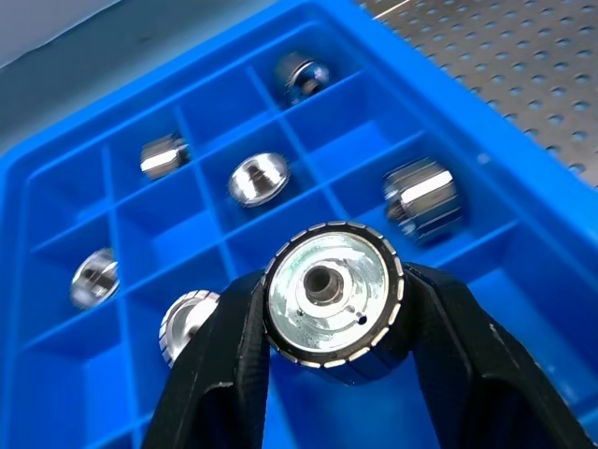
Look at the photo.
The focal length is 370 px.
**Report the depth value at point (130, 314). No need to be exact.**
The distance from the camera to point (130, 314) is 16 centimetres.

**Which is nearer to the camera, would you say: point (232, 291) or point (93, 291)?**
Of point (93, 291) and point (232, 291), the one nearer the lens is point (232, 291).

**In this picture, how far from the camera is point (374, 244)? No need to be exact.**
Point (374, 244) has a depth from the camera of 10 centimetres.

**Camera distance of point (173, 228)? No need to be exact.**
The distance between the lens and point (173, 228) is 21 centimetres.

